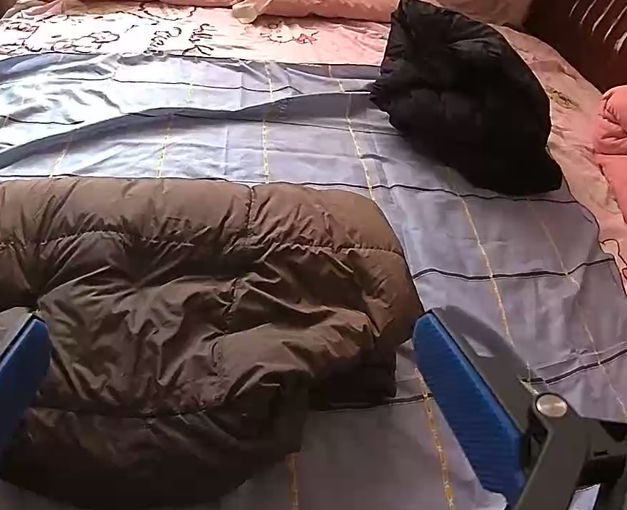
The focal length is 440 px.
(1) Between the spot at x=457, y=88 and the spot at x=225, y=439, which is at greater depth?
Solution: The spot at x=457, y=88
(2) How far away does the spot at x=83, y=101 sit from the point where this was shot?
Solution: 26.3 inches
(3) camera to the spot at x=377, y=58 distance pls
Solution: 40.0 inches
(4) i need the depth for the spot at x=186, y=45
Solution: 34.7 inches
